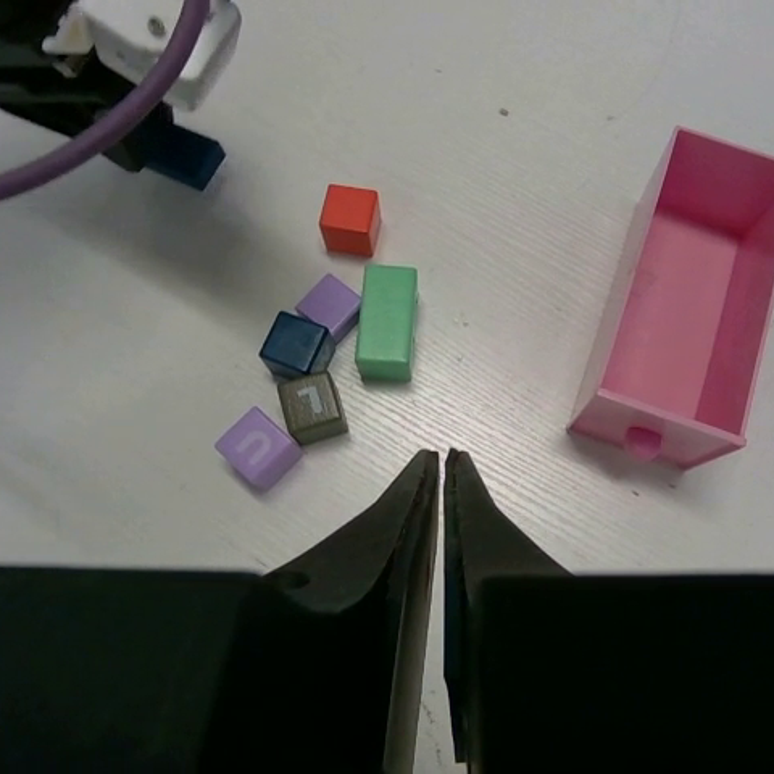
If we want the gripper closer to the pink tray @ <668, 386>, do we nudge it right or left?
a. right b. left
a
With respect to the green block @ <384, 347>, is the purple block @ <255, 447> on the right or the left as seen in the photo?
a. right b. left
b
